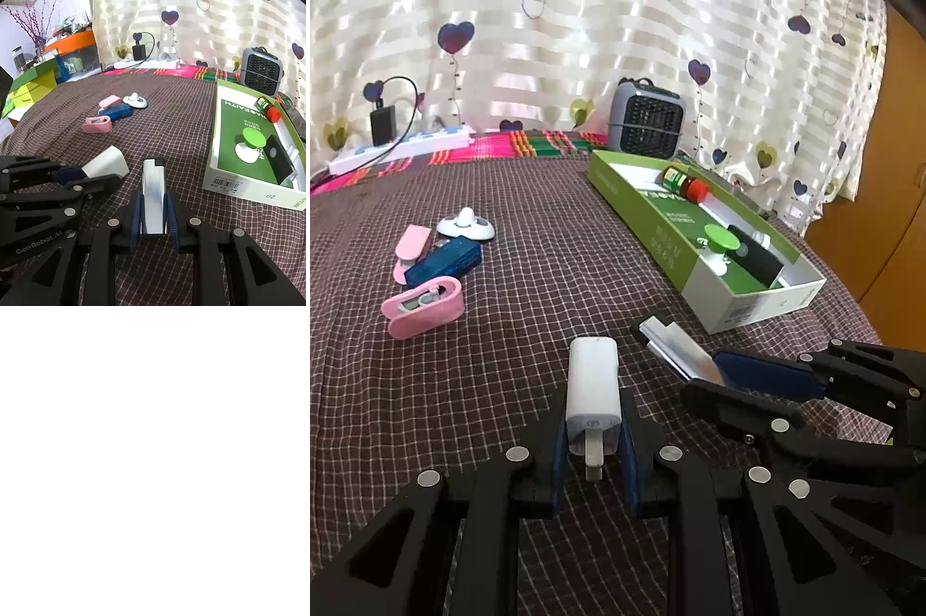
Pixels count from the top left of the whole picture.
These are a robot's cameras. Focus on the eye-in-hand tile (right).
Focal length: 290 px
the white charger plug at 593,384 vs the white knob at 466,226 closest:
white charger plug
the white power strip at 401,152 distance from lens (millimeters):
308
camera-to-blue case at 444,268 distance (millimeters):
150
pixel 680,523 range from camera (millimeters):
50
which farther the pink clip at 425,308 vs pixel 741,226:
pixel 741,226
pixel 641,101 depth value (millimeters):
341
